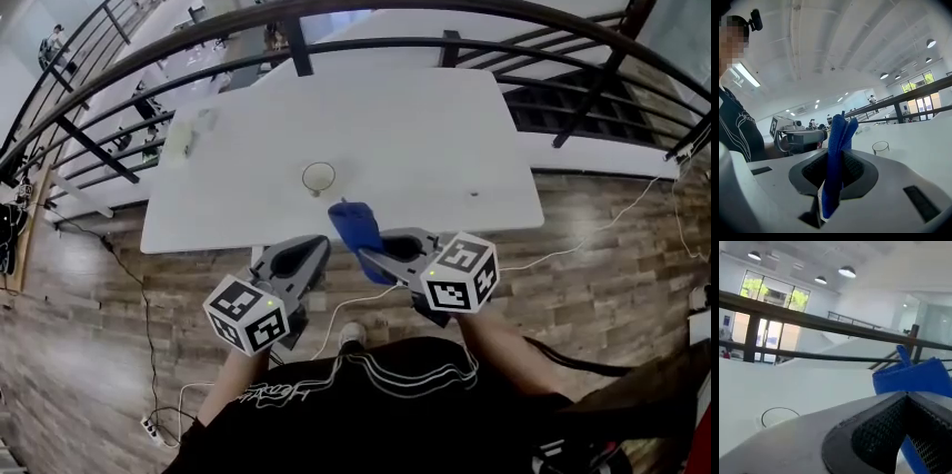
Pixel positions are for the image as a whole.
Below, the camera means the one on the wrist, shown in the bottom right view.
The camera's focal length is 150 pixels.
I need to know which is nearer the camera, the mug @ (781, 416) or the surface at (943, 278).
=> The mug @ (781, 416) is the nearer one.
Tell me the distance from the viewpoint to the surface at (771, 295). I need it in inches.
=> It's about 287.8 in away.
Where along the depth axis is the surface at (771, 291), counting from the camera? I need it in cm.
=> It's 722.0 cm away.
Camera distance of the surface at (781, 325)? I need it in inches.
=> I'd estimate 309.5 in.
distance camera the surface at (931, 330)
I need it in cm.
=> The surface at (931, 330) sits about 473.2 cm away.
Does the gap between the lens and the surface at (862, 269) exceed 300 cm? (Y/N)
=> Y
